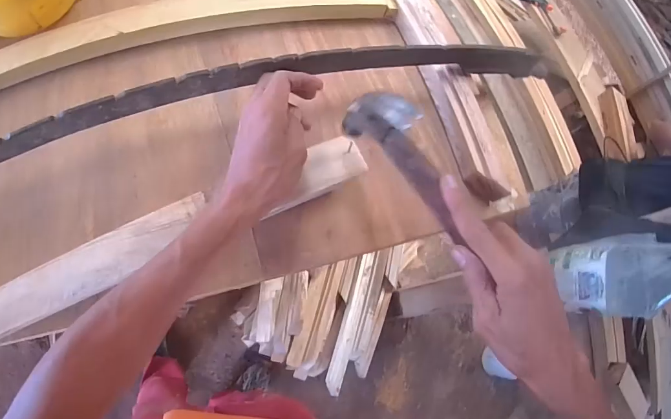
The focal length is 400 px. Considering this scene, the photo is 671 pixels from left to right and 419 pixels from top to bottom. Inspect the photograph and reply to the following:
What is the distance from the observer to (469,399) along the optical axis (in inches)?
62.73

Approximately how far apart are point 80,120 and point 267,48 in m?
0.255

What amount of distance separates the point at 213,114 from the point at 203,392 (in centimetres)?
125.5

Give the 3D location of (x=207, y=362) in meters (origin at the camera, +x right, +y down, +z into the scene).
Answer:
(-0.462, 0.564, 1.336)

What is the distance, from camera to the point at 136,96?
33.2cm

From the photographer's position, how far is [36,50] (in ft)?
1.165

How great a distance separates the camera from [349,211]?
44.8 cm

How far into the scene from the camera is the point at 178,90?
35.2cm

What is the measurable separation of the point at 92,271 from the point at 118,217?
0.077m

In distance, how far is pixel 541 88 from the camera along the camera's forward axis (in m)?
1.491

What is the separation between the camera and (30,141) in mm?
302

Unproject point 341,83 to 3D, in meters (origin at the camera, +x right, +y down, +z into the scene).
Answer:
(0.013, -0.159, 0.489)

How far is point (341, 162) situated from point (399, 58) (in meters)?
0.147

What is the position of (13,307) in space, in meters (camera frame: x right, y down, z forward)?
(-0.301, 0.086, 0.277)

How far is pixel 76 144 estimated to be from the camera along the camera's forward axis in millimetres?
375

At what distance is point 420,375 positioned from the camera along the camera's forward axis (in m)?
1.561
